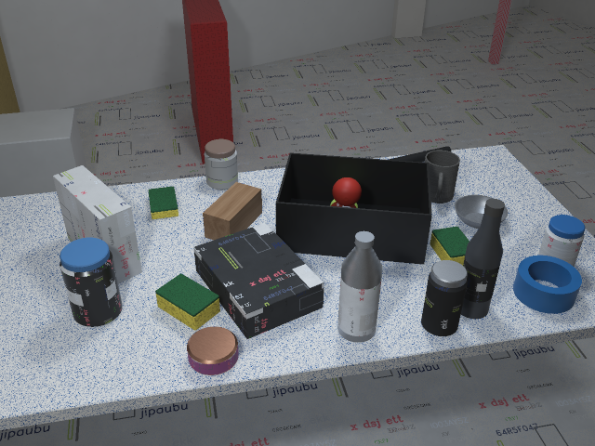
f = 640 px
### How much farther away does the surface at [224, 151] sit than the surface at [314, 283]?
approx. 0.31 metres

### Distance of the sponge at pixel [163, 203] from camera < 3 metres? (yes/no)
yes

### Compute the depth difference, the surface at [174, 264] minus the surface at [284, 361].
approx. 0.21 metres

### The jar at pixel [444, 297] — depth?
approx. 1.08 metres

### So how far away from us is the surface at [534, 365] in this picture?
approx. 1.93 metres

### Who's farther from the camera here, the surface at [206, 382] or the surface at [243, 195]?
the surface at [243, 195]

